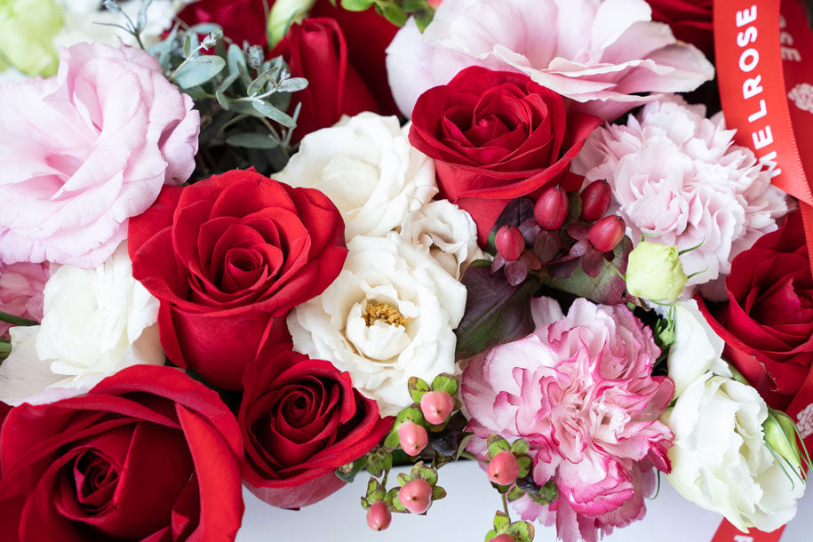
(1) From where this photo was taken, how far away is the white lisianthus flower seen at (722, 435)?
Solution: About 25.8 cm.
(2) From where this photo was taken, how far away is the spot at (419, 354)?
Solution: About 25.4 cm.
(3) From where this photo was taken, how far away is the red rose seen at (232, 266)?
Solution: About 24.6 cm.
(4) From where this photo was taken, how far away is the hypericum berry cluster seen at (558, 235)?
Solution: About 27.3 cm.
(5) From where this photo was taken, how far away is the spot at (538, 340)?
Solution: About 26.4 cm.
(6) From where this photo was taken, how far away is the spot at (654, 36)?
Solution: About 30.8 cm.
